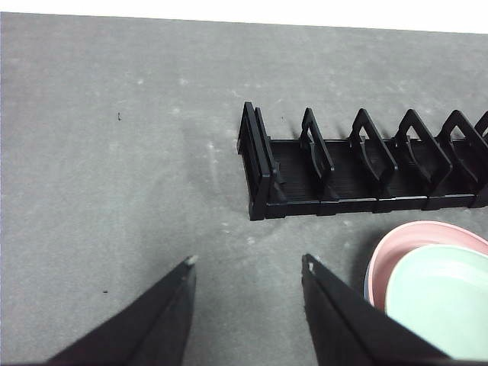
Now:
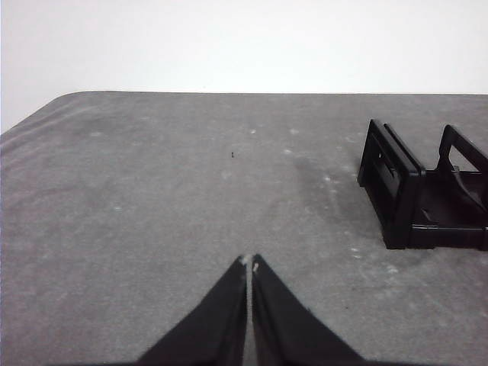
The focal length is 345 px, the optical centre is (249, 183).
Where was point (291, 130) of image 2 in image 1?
[181, 80]
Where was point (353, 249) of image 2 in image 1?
[224, 224]
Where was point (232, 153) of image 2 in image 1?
[118, 114]
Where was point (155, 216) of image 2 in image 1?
[44, 203]
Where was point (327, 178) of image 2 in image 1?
[211, 146]
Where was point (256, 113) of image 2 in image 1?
[144, 52]
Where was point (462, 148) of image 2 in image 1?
[314, 133]
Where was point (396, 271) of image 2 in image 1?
[253, 241]
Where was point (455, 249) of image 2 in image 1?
[300, 216]
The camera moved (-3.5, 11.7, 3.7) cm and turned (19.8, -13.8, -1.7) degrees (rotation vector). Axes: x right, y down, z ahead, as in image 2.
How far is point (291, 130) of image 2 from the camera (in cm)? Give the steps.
Same point in image 1: (181, 80)
Lens distortion: small
Corrected for the turn = (181, 80) rotated by (-19.8, 13.8, 1.7) degrees = (268, 203)
Shift in y = 203 - 130 = 73 px
Pixels from centre = 203 - 183 = 20 px
Depth = (focal length * move down - pixels from centre * move ahead) / shift = (345 * 11.7 - 20 * 3.7) / 73 = (4036.5 - 74) / 73 = 3962.5 / 73 = 54.3 cm
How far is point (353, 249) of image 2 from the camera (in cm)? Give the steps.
Same point in image 1: (224, 224)
Lens distortion: small
Corrected for the turn = (224, 224) rotated by (-19.8, 13.8, 1.7) degrees = (307, 358)
Shift in y = 358 - 249 = 109 px
Pixels from centre = 358 - 183 = 175 px
Depth = (focal length * move down - pixels from centre * move ahead) / shift = (345 * 11.7 - 175 * 3.7) / 109 = (4036.5 - 647.5) / 109 = 3389 / 109 = 31.1 cm
